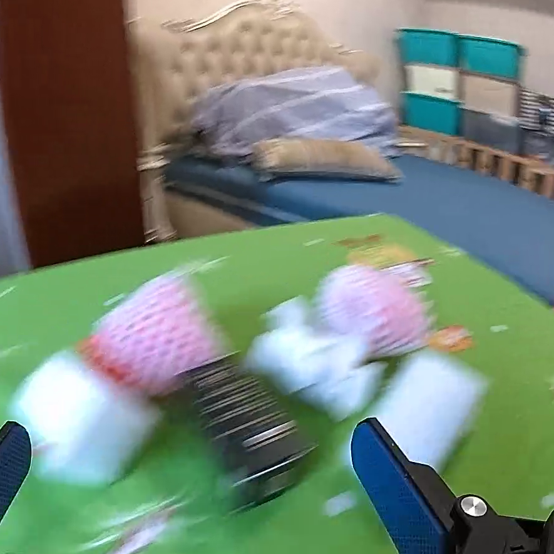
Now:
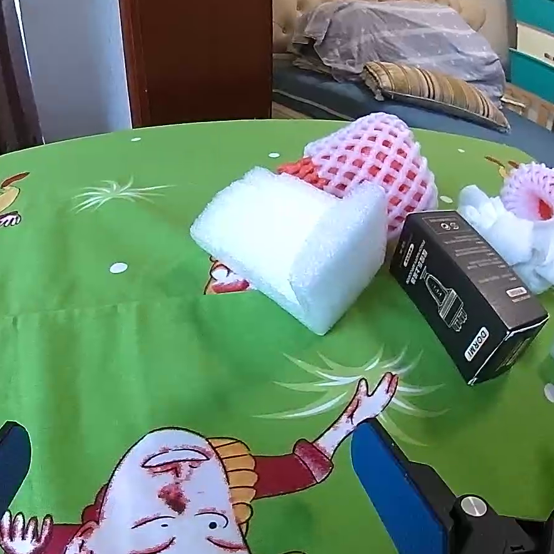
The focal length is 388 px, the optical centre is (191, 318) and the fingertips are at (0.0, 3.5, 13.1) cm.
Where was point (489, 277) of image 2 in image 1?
[233, 428]
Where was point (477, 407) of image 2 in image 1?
[243, 531]
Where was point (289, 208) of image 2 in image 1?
[70, 395]
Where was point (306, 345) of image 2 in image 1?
[97, 494]
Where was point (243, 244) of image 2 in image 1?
[43, 422]
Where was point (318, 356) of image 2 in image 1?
[106, 502]
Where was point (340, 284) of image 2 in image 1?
[109, 452]
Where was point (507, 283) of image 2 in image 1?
[255, 429]
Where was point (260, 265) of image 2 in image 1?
[52, 441]
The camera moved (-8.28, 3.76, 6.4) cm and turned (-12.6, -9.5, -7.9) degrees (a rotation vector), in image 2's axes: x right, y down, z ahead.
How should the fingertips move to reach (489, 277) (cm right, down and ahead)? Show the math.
Same point in image 1: (233, 428)
Lens distortion: too large to triangulate
Estimated depth ≈ 13.9 cm
Right of the camera ≈ 13.8 cm
Down from the camera ≈ -1.9 cm
Offset = (right, down, depth) - fingertips = (13.8, -1.9, 13.9) - (0.0, 3.5, 13.1) = (13.8, -5.4, 0.8) cm
Between the fingers? no
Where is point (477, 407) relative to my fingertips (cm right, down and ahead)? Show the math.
Same point in image 1: (243, 531)
Lens distortion: too large to triangulate
Estimated depth ≈ 13.8 cm
Right of the camera ≈ 13.0 cm
Down from the camera ≈ 4.1 cm
Offset = (right, down, depth) - fingertips = (13.0, 4.1, 13.8) - (0.0, 3.5, 13.1) = (13.0, 0.6, 0.7) cm
Between the fingers? no
